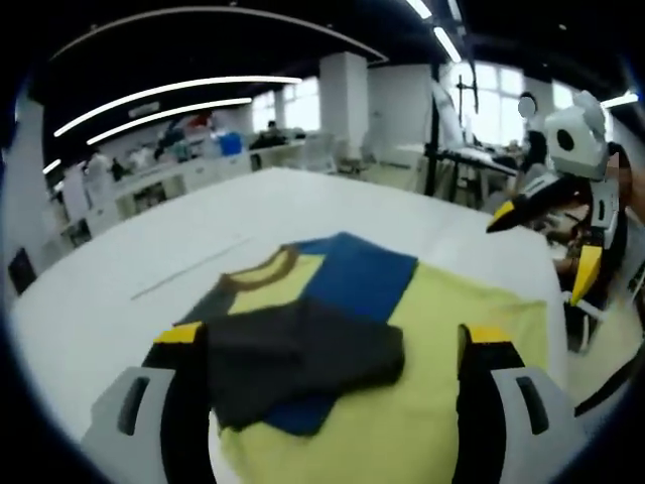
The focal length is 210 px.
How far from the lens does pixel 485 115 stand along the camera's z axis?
8.879ft

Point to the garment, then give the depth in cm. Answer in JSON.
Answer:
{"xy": [333, 301], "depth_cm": 25.2}

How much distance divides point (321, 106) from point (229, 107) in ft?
9.68

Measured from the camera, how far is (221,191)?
744 millimetres

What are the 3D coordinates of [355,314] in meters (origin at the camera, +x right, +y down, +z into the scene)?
(0.029, 0.088, 0.233)

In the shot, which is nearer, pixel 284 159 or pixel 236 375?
pixel 236 375

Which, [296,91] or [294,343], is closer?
[294,343]

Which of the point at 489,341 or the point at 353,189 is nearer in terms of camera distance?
the point at 489,341

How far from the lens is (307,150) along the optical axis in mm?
2315

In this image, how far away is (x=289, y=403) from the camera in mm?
141

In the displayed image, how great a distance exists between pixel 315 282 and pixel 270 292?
0.06 meters

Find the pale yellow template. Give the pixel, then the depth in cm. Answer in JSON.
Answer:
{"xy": [433, 403], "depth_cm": 13.0}

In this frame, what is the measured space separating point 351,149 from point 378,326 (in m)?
4.00

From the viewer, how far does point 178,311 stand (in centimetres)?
23.3

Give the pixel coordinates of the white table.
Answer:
(121,282)

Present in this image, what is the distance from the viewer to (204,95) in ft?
13.78

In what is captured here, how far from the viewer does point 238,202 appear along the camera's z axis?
2.002 feet

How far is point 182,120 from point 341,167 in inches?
182.93

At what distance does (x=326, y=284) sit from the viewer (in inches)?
11.04

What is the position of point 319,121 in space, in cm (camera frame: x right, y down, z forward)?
(-22.9, -259.5, 434.2)
